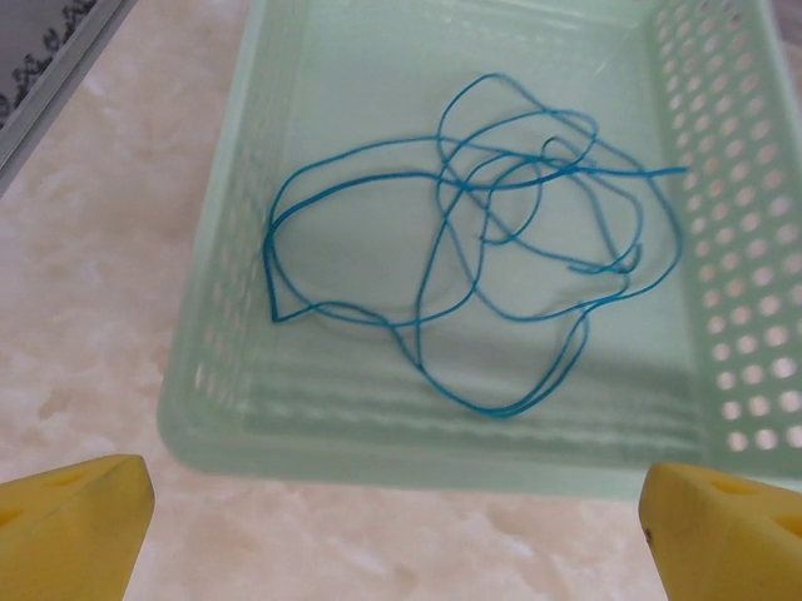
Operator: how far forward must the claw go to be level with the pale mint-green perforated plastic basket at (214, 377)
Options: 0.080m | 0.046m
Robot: 0.080m
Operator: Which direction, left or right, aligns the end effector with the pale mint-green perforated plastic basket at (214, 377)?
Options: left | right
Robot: left
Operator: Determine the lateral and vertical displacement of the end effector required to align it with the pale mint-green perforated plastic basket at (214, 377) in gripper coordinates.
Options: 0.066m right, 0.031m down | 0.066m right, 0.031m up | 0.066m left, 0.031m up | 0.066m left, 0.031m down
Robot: 0.066m left, 0.031m down
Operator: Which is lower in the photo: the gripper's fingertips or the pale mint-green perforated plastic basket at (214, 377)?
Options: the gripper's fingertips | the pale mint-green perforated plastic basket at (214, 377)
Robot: the gripper's fingertips
